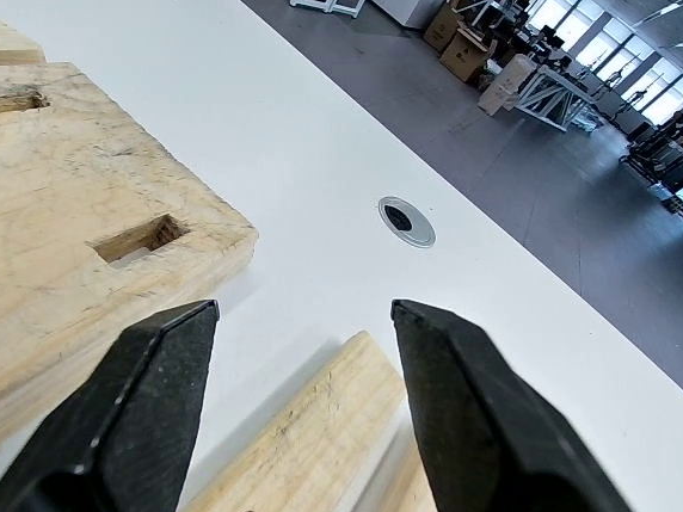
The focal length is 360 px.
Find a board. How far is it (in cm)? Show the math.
Position in the image: (274, 498)
Endpoints: (261, 435), (333, 506)
Size in the image = sqrt((333 - 261)^2 + (506 - 435)^2) = 101 px
Real size ≈ 3.5 cm
Depth = focal length * real size / size in the image = 360 * 3.5 / 101 = 12.5 cm
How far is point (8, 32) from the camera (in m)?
0.187
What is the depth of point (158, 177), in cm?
17.1
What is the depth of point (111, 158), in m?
0.165
